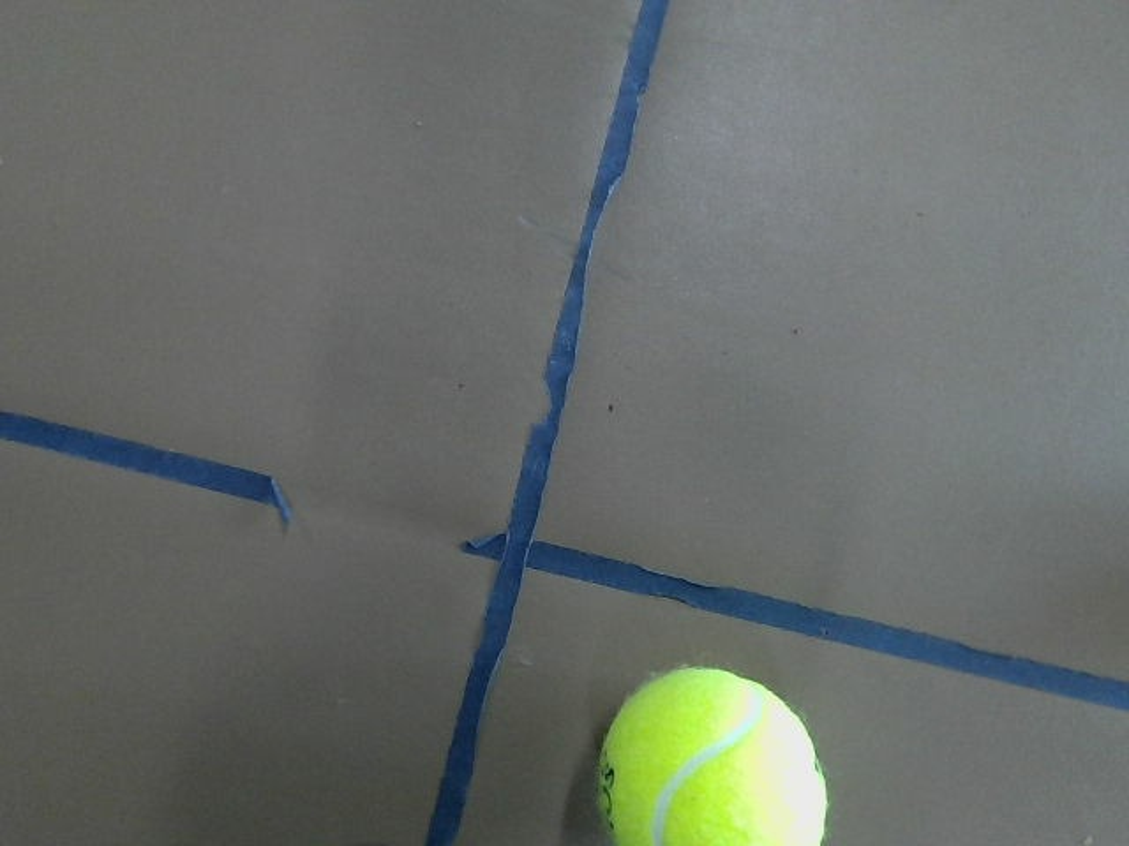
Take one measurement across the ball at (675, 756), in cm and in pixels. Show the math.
Physical size: about 6.4 cm
Opposite edges: (600, 756), (815, 756)
Size in the image = 815 - 600 = 215 px
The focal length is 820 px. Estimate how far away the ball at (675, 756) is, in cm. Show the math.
Depth = focal length * physical size / size in the image = 820 * 6.4 / 215 = 24.4 cm
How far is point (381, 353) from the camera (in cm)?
30.0
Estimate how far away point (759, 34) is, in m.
0.32
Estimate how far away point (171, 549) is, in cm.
29.2
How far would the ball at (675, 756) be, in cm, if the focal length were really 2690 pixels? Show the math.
Depth = focal length * physical size / size in the image = 2690 * 6.4 / 215 = 80.1 cm
